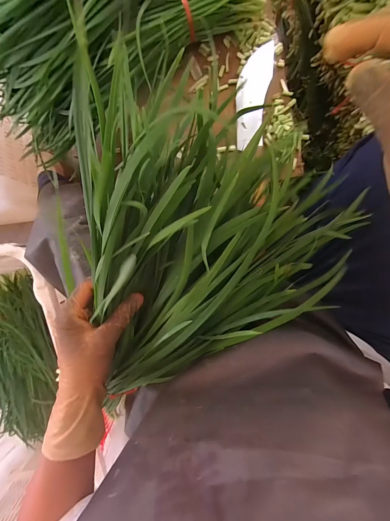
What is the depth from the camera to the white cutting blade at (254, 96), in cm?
44.2
